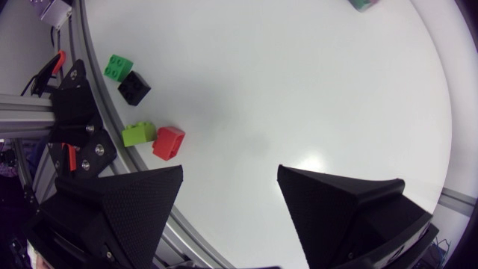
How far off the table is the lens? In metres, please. 0.197 m
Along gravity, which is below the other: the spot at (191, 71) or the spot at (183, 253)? The spot at (191, 71)
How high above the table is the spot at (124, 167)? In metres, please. 0.039 m
